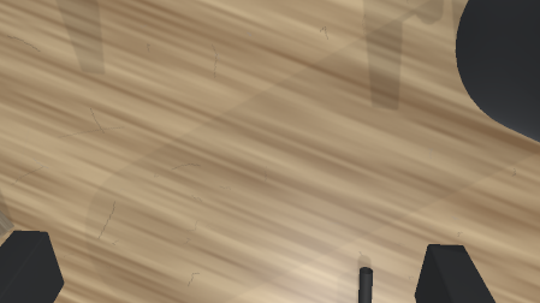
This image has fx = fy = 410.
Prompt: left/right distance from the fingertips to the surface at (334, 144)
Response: right by 30 millimeters

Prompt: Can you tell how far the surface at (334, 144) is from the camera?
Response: 146 millimeters

